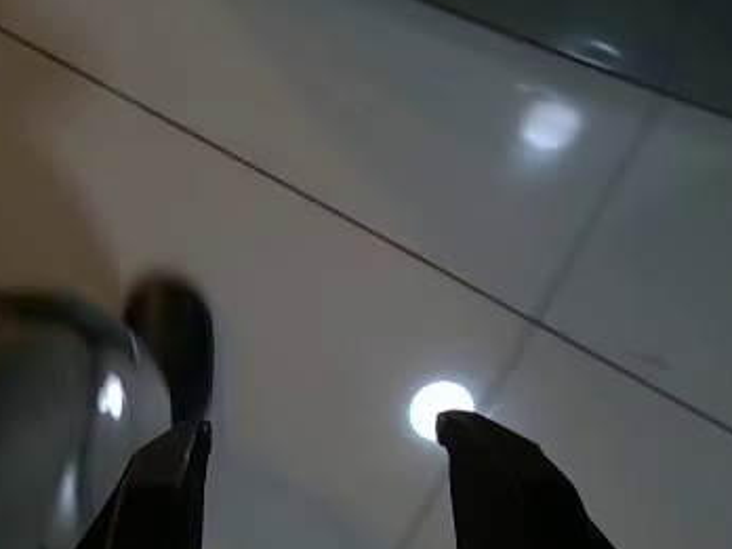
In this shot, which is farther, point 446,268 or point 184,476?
point 446,268

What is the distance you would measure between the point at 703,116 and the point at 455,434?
0.604 m

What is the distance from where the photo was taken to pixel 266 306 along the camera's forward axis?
0.640 meters

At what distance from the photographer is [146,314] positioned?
604mm

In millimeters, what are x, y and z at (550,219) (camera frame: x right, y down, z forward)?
(133, -41, 647)

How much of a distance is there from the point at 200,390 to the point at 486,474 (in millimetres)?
523

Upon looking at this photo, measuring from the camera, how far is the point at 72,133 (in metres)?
0.630

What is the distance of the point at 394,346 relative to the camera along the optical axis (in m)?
0.645

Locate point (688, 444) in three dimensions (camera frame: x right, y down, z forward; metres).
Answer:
(0.233, 0.124, 0.652)

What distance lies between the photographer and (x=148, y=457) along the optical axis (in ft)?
0.316

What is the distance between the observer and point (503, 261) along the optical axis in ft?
2.124

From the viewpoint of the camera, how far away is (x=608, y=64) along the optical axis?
2.016 feet

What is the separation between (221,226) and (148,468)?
555 millimetres

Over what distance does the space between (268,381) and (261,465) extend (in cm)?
6.4

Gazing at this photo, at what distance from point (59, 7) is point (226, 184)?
0.186m

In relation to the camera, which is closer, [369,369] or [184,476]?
[184,476]

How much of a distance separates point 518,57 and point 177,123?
0.841ft

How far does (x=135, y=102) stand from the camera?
63.2 cm

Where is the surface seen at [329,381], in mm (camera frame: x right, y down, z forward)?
(-29, 80, 643)

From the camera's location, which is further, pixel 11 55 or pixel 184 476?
pixel 11 55

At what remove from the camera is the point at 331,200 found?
2.105 ft
